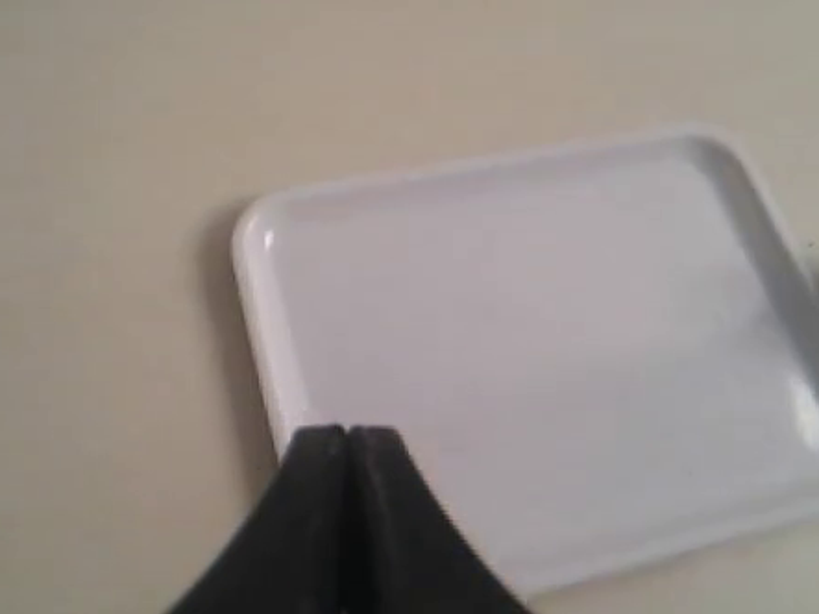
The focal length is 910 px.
From the hand's current position, the white tray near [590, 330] is to the right.
The estimated depth of the white tray from the camera is 408 mm.
